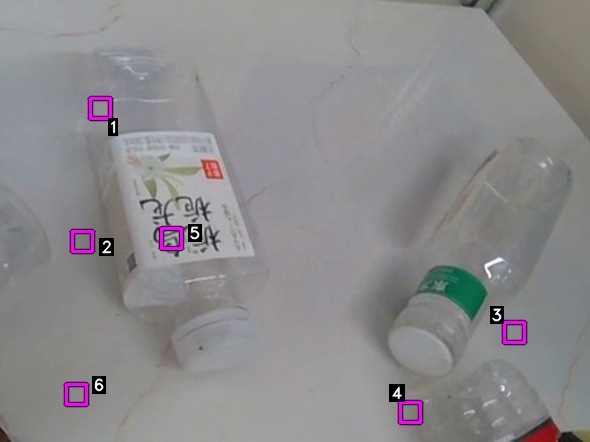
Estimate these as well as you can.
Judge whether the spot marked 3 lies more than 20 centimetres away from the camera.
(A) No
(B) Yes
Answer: B
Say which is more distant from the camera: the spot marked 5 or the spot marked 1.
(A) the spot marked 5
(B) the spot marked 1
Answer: B
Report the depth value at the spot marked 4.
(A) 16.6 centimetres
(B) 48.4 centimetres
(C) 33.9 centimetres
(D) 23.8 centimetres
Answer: C
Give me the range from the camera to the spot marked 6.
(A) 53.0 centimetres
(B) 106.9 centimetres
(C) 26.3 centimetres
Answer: C
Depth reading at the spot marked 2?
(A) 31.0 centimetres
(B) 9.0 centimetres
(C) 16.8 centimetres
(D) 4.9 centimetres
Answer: A
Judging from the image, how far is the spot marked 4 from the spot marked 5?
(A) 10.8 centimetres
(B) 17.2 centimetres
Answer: B
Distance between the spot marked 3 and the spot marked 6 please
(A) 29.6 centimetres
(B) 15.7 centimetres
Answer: A
